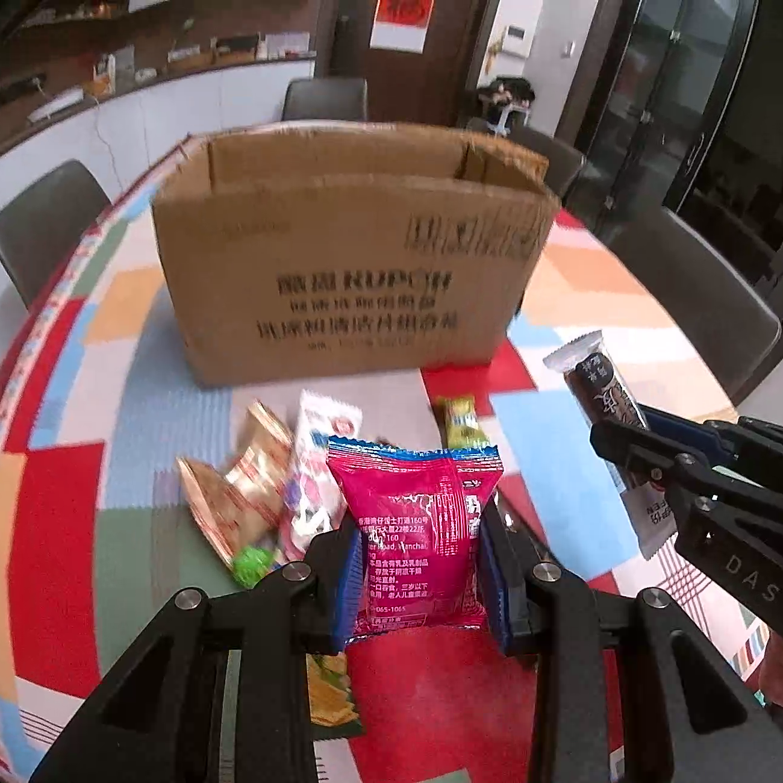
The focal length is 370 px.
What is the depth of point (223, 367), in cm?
22.2
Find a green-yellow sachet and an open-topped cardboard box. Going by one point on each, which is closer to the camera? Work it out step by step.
Green-yellow sachet: pixel (462, 419), depth ≈ 24.6 cm
Open-topped cardboard box: pixel (353, 271), depth ≈ 19.1 cm
Comparison: 19.1 < 24.6
Closer to the camera: open-topped cardboard box
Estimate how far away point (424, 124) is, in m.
1.900
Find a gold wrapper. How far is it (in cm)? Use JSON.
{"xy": [239, 488], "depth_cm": 17.1}
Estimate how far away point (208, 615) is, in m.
0.062
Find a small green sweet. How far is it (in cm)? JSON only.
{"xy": [251, 561], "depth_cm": 16.0}
